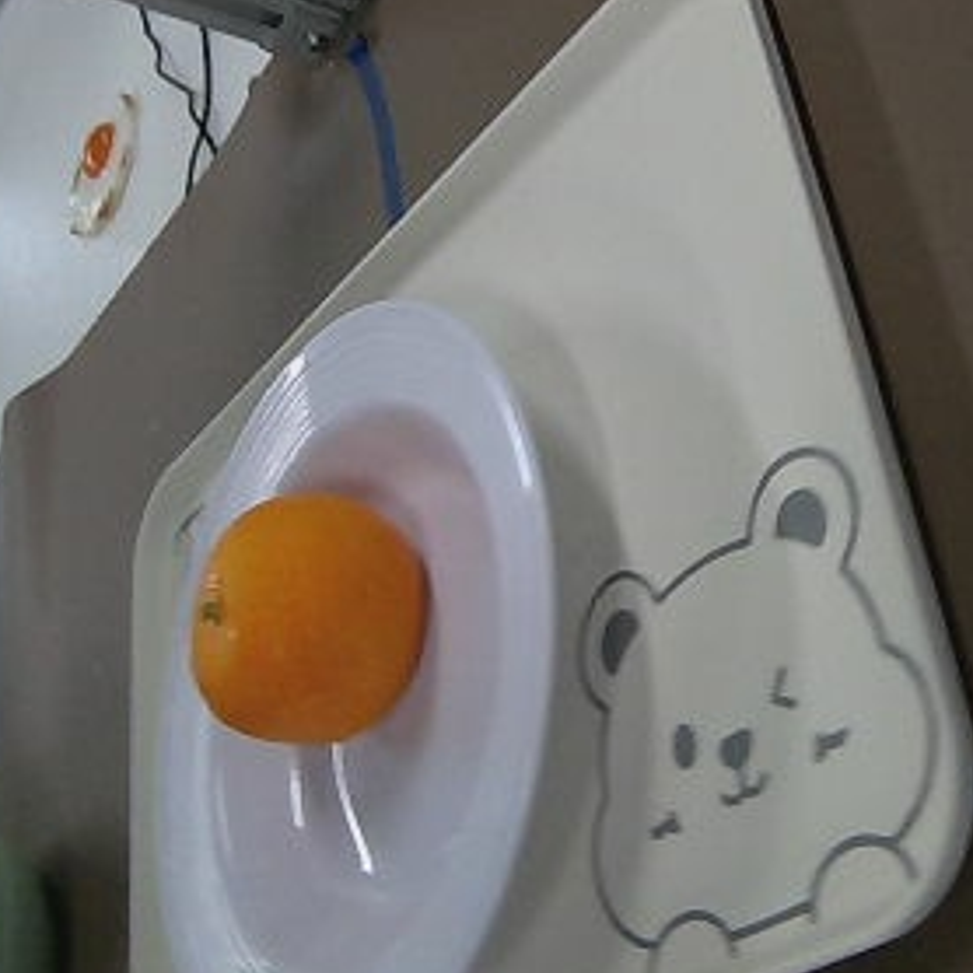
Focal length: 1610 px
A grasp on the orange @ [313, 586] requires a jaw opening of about 0.068 meters.
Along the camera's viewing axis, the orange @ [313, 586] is 0.479 meters out.
